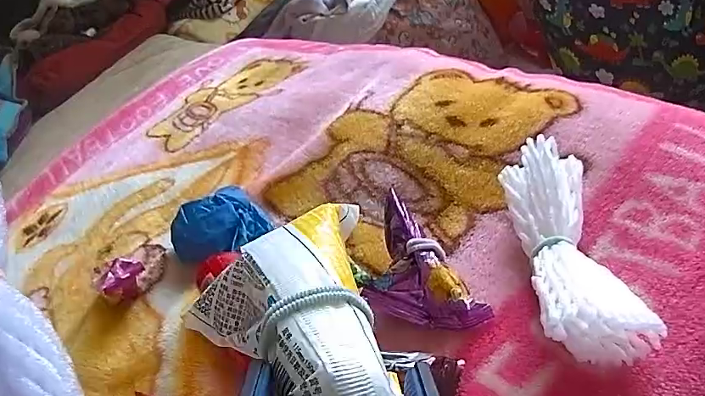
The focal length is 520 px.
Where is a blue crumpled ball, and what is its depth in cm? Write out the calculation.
Location: (216, 219)
Opposite edges: (171, 243), (260, 206)
Size in the image = √((260 − 171)² + (243 − 206)²) = 96 px
Physical size ≈ 6.8 cm
Distance from the camera = focal length × physical size / size in the image = 520 × 6.8 / 96 = 36.8 cm
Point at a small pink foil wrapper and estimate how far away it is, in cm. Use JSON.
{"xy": [127, 274], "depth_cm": 32.1}
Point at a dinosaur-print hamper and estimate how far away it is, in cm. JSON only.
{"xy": [640, 7], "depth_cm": 85.2}
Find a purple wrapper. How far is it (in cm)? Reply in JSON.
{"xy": [420, 270], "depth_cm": 25.0}
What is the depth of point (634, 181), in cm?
26.1
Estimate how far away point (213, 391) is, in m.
0.260
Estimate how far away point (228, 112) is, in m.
0.570
